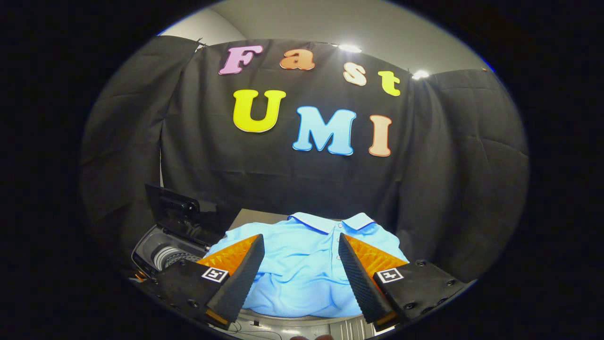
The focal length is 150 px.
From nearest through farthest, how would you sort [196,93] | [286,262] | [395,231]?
[286,262]
[196,93]
[395,231]

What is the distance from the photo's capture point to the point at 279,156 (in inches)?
34.60

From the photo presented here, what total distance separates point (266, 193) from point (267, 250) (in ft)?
2.445

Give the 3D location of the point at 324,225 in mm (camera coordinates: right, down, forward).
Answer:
(35, 115, 274)

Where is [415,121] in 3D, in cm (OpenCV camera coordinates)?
(75.3, -40.1, 78.1)

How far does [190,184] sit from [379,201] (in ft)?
4.128

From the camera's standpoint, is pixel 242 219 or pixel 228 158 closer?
pixel 242 219

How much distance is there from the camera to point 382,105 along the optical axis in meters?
0.794

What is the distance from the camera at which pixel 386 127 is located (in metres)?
0.822

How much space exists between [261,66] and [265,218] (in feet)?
3.271

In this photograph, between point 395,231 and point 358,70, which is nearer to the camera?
point 358,70

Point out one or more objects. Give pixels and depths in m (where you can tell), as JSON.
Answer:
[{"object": "open washing machine", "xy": [164, 252]}, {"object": "blue shirt", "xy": [302, 269], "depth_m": 0.165}]

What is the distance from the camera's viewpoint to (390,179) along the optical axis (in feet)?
2.954

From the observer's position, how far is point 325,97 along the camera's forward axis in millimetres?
788

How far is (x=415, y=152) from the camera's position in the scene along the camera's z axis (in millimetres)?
797

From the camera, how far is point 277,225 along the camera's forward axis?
0.266 m

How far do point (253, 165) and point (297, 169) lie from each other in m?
0.268

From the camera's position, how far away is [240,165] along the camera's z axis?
854 millimetres
